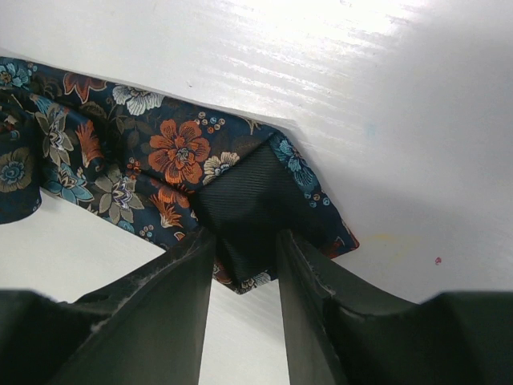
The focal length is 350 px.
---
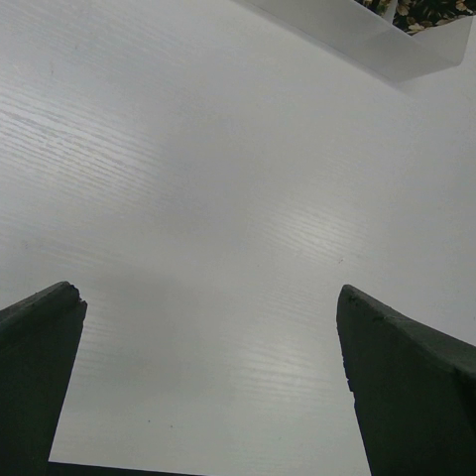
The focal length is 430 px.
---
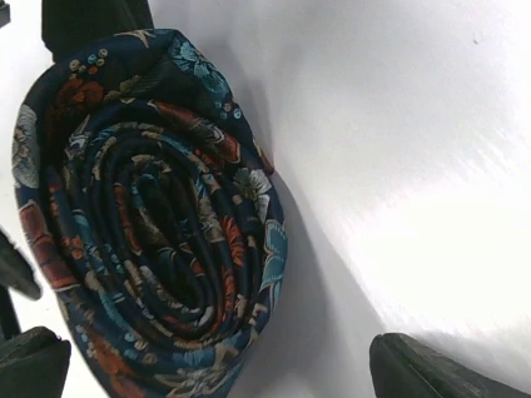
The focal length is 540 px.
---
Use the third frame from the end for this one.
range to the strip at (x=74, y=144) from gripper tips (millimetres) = 94
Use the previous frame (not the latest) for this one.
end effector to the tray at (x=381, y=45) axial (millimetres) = 232
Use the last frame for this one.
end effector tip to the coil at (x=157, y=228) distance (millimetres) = 53
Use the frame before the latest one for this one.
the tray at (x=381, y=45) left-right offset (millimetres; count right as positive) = +120
